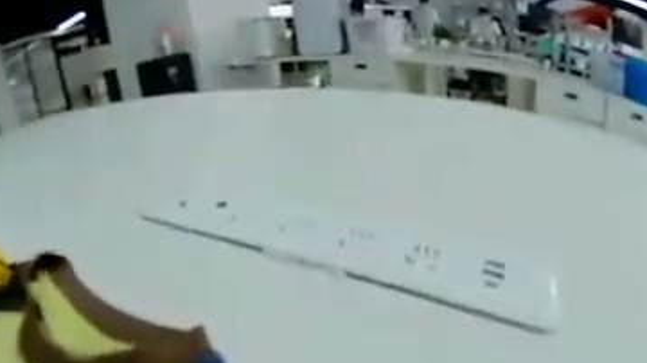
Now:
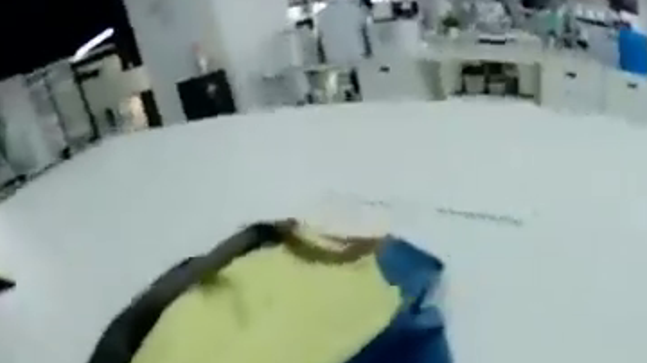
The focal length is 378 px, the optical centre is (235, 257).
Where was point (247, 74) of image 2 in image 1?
[212, 59]
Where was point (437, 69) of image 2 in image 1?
[421, 75]
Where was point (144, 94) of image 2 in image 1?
[108, 72]
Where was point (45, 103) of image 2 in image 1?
[22, 75]
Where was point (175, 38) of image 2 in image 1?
[145, 18]
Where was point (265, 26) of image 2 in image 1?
[237, 12]
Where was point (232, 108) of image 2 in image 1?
[191, 90]
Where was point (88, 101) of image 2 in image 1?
[66, 76]
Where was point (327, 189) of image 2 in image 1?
[171, 203]
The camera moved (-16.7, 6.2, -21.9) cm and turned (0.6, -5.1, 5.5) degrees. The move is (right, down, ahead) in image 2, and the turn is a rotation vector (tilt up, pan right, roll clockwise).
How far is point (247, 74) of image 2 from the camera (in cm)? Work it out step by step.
Match in image 1: (212, 59)
Lens distortion: too large to triangulate
Depth by eye ≈ 264.8 cm
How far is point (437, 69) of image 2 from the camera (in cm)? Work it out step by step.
Match in image 1: (421, 75)
Lens distortion: too large to triangulate
Depth by eye ≈ 214.2 cm
